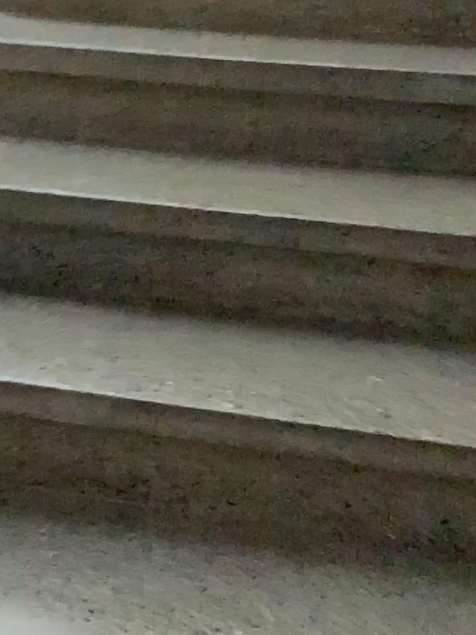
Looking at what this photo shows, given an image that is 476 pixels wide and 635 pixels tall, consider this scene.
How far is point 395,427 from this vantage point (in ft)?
4.63

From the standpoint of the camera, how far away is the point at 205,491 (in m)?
1.47

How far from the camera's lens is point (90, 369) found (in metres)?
1.50

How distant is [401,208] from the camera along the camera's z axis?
1712 mm

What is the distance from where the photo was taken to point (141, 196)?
170 cm

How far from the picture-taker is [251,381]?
1.50 meters

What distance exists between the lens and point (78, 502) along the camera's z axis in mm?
1494

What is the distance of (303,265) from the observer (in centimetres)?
169
